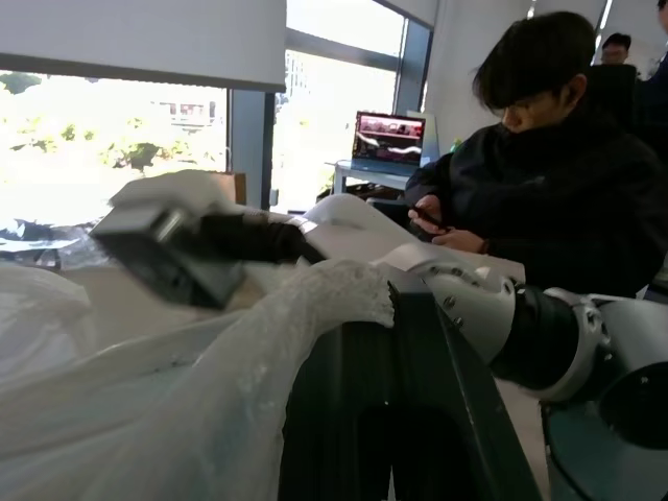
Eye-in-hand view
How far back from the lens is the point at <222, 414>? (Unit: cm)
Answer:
about 6.9 cm
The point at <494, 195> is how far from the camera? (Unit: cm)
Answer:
about 97.0 cm
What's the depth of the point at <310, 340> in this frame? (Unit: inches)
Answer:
about 2.7 in
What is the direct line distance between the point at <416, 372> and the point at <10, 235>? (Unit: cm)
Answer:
about 64.5 cm
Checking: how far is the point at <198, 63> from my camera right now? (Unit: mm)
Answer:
about 1135 mm
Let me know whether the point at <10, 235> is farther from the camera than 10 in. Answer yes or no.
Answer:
yes
